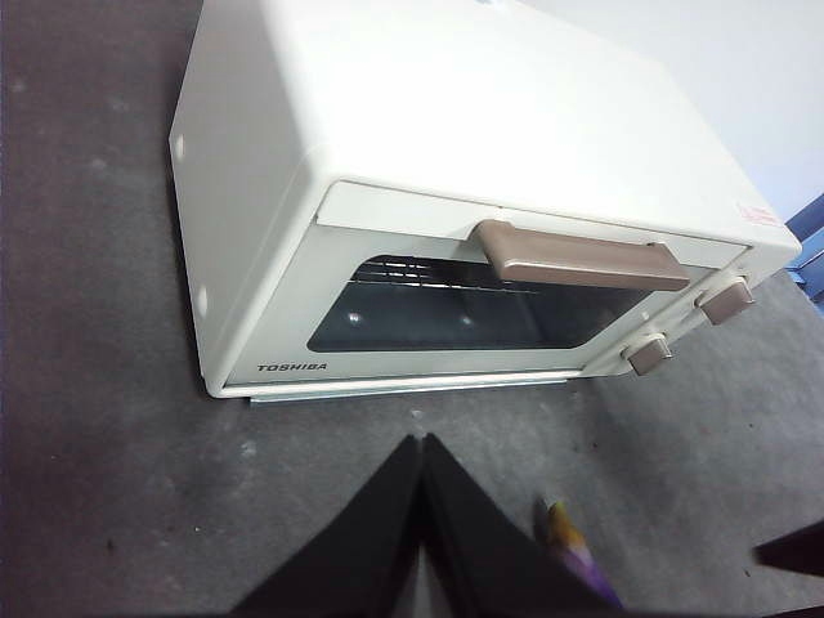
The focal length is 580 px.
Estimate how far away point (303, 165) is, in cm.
21.5
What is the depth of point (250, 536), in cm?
32.1
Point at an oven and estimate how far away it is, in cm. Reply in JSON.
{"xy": [425, 156], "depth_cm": 23.8}
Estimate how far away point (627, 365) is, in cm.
51.3
